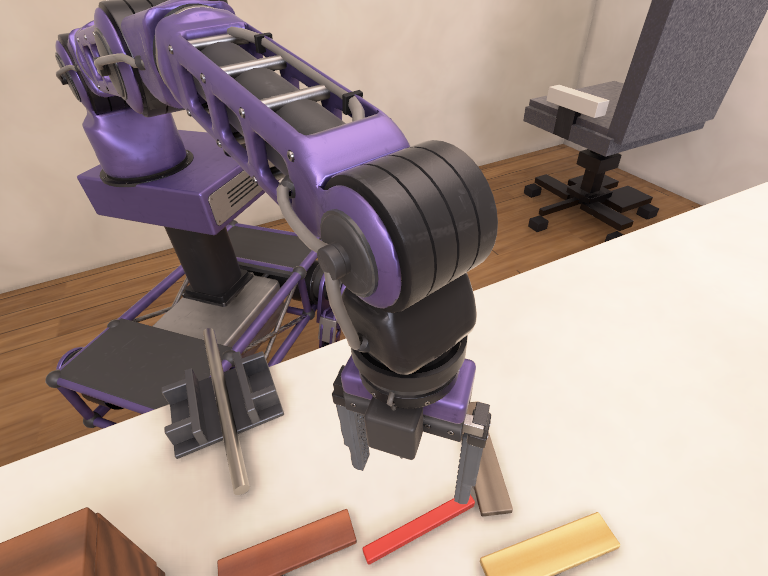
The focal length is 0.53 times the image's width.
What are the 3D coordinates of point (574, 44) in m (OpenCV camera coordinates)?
(1.188, -1.519, 2.619)

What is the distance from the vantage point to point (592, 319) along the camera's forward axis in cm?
67.9

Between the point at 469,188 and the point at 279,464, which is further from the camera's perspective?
the point at 279,464

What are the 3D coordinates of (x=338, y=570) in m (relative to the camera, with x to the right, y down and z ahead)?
(-0.046, 0.287, 0.427)

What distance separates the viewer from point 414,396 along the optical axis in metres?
0.240

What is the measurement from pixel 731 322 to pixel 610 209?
165.4cm

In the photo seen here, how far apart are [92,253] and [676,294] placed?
94.39 inches

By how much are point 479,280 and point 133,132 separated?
1.519 metres

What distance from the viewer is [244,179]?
0.753 m

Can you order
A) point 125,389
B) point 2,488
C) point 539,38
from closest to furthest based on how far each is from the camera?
point 2,488, point 125,389, point 539,38

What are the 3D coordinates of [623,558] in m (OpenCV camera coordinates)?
(0.241, 0.272, 0.423)

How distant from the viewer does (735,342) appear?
24.74 inches

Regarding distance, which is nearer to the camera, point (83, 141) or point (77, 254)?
point (83, 141)

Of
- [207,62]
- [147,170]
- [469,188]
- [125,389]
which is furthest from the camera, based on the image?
[125,389]

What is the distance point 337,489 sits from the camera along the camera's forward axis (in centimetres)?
49.0

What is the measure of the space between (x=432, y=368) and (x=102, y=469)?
50.9 centimetres

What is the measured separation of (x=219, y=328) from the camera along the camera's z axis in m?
0.940

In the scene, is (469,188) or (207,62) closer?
(469,188)

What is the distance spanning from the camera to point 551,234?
2180 millimetres

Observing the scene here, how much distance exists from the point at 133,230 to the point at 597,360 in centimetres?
221.2

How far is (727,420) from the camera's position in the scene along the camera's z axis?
532 mm

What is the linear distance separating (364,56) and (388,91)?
0.225 metres

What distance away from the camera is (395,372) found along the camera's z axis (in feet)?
0.760
